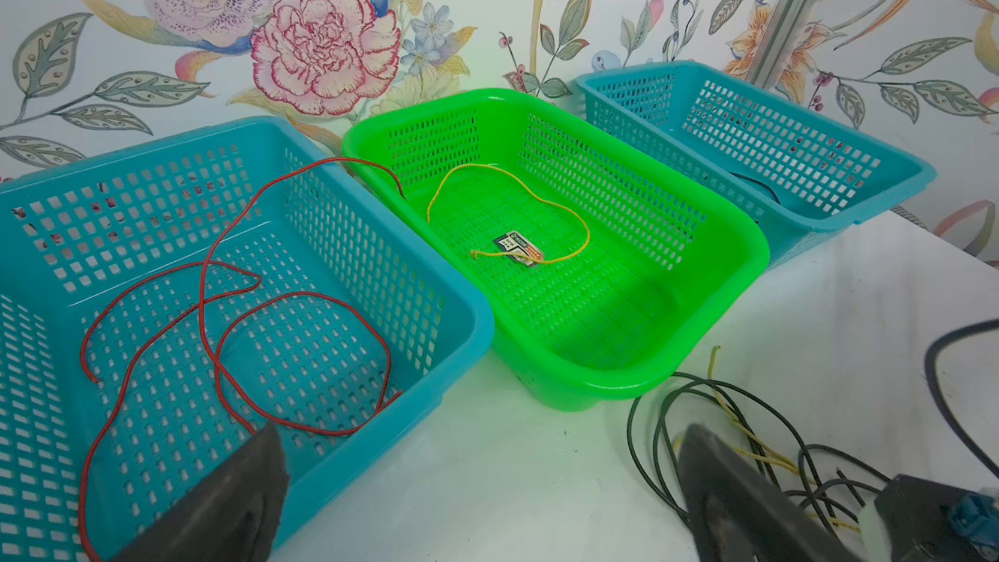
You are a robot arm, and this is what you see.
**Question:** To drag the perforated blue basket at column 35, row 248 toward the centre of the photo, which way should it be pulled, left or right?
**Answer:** right

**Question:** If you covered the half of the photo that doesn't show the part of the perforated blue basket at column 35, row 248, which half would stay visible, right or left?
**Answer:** left

